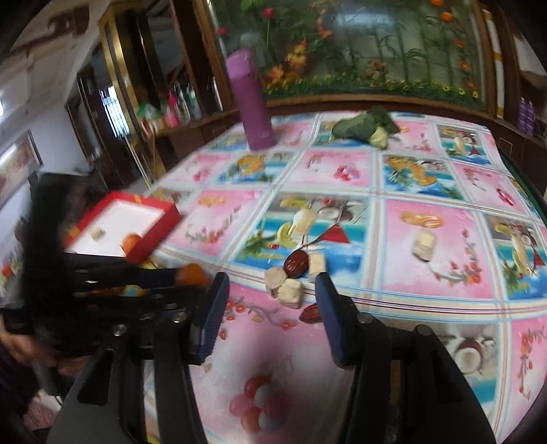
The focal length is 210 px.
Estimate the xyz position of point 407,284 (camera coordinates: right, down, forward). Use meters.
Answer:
(0.110, 0.048, 0.139)

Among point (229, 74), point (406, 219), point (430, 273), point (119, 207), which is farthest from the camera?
point (119, 207)

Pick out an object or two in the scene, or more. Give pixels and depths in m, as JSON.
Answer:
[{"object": "green leafy vegetable", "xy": [362, 126], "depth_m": 0.334}, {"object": "lone pale chunk", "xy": [424, 243], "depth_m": 0.139}, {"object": "purple bottle", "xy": [255, 102], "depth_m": 0.361}]

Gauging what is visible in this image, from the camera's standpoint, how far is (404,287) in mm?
138

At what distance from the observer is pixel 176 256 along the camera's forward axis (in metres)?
0.229

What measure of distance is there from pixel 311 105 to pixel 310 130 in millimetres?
780

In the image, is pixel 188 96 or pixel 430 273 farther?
pixel 188 96

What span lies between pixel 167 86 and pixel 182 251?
7.156ft

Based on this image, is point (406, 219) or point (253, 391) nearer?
point (253, 391)

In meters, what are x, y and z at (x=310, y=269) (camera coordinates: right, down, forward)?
(0.030, 0.034, 0.157)

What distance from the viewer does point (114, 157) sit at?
2697 millimetres

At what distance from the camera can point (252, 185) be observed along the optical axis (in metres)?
0.311

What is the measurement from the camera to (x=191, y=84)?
1.230 m

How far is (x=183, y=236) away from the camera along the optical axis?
0.840 ft

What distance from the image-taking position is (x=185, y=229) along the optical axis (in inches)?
10.50

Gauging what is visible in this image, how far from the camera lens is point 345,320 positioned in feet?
0.245

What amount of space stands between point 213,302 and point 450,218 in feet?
0.803

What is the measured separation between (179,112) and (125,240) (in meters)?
1.687
